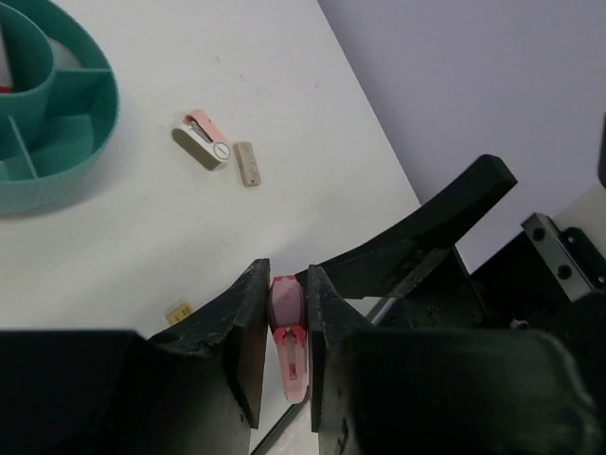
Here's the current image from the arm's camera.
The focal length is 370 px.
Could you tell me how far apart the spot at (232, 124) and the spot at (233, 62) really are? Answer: 9.6 centimeters.
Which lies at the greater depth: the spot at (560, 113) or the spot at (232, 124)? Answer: The spot at (560, 113).
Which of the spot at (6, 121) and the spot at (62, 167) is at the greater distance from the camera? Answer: The spot at (62, 167).
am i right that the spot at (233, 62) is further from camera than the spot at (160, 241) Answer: Yes.
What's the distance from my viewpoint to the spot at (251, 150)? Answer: 45.6 centimeters.
